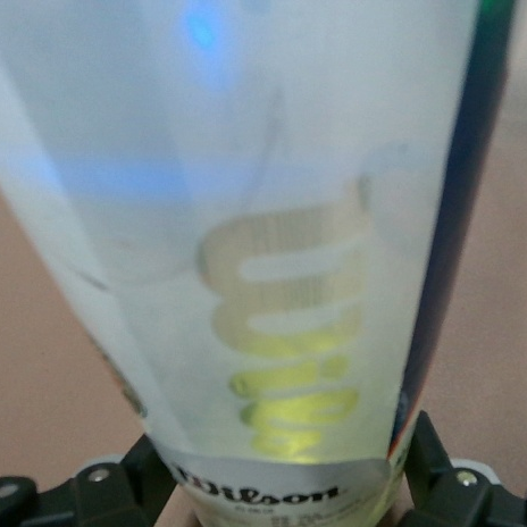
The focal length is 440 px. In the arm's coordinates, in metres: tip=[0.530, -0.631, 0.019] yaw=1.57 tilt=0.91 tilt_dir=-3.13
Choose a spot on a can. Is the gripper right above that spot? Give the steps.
Can: pixel (275, 261)
Going straight down, the gripper lands at: (299, 465)
Error right in the image ≈ 0.006 m (measured in the arm's xy plane; from this camera angle, the point appears left of the landing spot)
Error up in the image ≈ -0.028 m (measured in the arm's xy plane; from this camera angle, the point appears above the landing spot)
Image right, in the arm's axes = (cos(yaw), sin(yaw)) = (cos(1.57), sin(1.57)) = (0.001, 1.000)
Image up, in the arm's axes = (-sin(yaw), cos(yaw)) = (-1.000, 0.001)
Move = error right × image right + error up × image up = 0.006 × (0.001, 1.000) + (-0.028) × (-1.000, 0.001) = (0.028, 0.006) m
Target = tip + move = (0.530, -0.631) + (0.028, 0.006) = (0.558, -0.625) m
Length of the move = √(0.028² + 0.006²) = 0.029 m
Lined up (within 0.02 m)? 0.029 ≥ 0.02, so no
